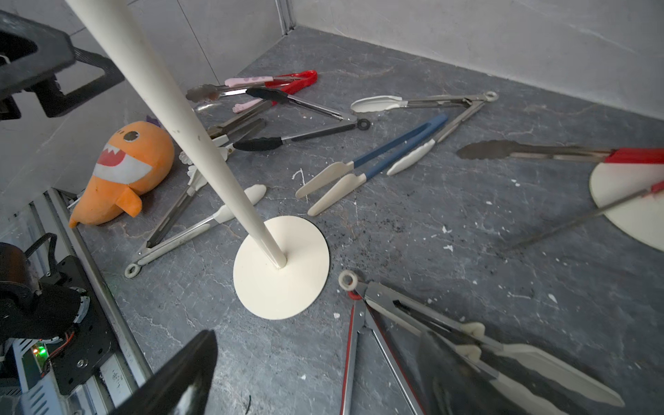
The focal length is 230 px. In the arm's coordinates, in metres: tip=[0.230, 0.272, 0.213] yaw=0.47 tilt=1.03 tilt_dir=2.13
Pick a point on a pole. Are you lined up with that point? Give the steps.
Pole: at (107, 18)
Spot straight below the gripper: (346, 356)
Error right in the picture ≈ -0.077 m
Error up in the picture ≈ 0.102 m
Picture right, in the arm's axes = (cos(yaw), sin(yaw)) = (cos(0.47), sin(0.47)) = (0.892, 0.453)
Picture up, in the arm's axes = (-sin(yaw), cos(yaw)) = (-0.453, 0.892)
Move = error right × picture right + error up × picture up = -0.077 × (0.892, 0.453) + 0.102 × (-0.453, 0.892) = (-0.115, 0.056) m
Target = tip + move = (0.230, 0.272) + (-0.115, 0.056) = (0.115, 0.328) m
Distance to move = √((-0.115)² + 0.056²) = 0.128 m
Lined up (within 0.02 m)? 0.128 ≥ 0.02, so no
